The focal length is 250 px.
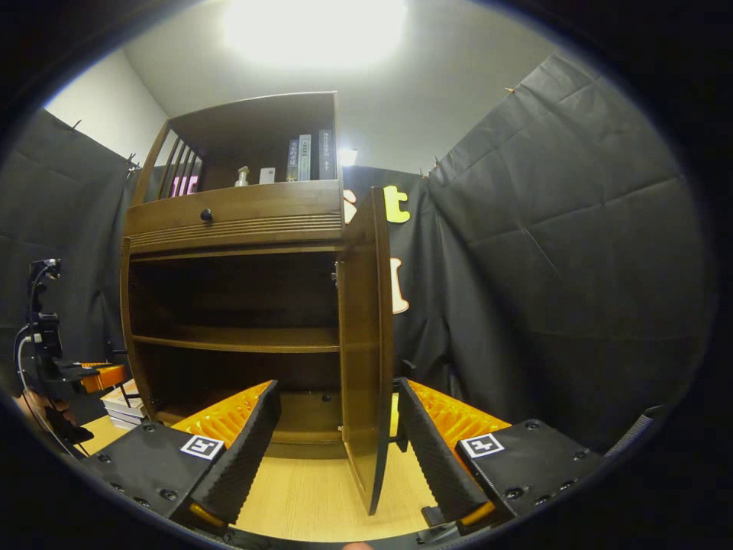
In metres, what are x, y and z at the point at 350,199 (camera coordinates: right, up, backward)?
(-0.083, 0.497, -1.365)

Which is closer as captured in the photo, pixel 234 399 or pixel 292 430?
pixel 234 399

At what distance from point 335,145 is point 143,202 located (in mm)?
556

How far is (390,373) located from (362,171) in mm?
1489

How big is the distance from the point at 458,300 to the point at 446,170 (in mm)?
804

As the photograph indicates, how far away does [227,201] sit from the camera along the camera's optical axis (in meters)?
0.44

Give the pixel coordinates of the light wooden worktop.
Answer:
[307, 504]

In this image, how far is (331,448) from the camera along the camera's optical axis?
0.48 metres

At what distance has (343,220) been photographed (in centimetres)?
47.5

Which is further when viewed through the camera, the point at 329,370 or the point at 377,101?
the point at 377,101

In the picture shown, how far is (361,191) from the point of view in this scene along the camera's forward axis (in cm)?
139.4

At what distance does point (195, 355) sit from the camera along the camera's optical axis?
0.65 metres

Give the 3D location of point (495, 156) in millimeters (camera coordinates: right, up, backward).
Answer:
(548, 546, -801)

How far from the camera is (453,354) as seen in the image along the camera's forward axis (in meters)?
1.07

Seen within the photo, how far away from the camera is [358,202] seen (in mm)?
1371

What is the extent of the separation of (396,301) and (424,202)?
0.73m

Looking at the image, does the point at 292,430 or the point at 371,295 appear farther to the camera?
the point at 292,430

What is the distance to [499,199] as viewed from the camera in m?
0.82
